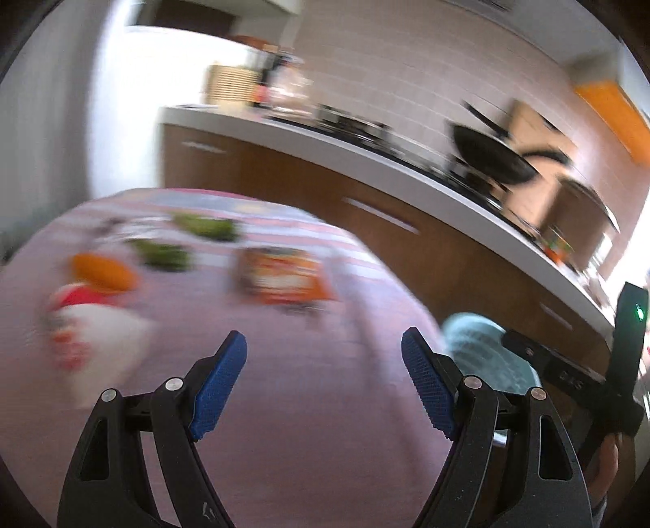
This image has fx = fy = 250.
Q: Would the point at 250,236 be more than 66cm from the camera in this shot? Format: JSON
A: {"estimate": false}
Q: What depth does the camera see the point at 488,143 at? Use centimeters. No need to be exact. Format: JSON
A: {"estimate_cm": 45}
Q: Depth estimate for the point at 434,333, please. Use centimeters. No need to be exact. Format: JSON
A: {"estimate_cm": 29}
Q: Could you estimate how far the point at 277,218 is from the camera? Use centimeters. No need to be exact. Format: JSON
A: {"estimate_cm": 35}
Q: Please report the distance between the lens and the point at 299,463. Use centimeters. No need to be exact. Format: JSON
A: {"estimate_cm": 14}
